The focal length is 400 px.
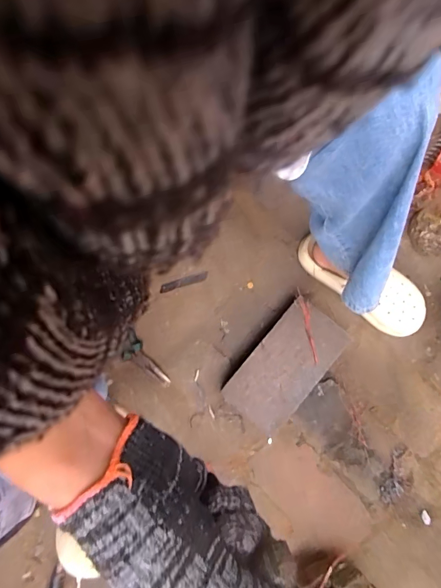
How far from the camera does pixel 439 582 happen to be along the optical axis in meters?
0.697

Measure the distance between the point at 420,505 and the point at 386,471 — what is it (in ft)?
0.270

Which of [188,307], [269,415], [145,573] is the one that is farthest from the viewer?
[188,307]

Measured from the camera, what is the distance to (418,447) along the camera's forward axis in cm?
72.6

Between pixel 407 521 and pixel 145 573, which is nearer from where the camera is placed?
pixel 145 573

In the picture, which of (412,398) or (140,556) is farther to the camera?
(412,398)

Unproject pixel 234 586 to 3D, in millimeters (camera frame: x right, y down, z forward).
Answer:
(6, 130, 183)

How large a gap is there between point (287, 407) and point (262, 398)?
4.5cm

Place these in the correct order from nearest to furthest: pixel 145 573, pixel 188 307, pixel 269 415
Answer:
pixel 145 573
pixel 269 415
pixel 188 307

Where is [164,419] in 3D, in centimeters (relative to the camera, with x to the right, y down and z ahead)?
(-9.8, 22.1, 70.8)

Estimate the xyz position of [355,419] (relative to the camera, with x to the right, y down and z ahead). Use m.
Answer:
(0.247, 0.231, 0.733)

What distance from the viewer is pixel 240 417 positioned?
0.694m

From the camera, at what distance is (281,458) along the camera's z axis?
0.734 m

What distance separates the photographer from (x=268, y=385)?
68.6 cm

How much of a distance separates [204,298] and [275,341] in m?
0.169

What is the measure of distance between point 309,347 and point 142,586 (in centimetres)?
55.1

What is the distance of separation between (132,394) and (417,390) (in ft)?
1.722

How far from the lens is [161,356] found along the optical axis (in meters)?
0.746

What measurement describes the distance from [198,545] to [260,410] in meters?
0.517

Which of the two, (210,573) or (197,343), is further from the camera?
(197,343)

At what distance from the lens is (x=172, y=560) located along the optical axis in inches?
6.98

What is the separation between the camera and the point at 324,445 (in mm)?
730

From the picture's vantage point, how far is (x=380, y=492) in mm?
716
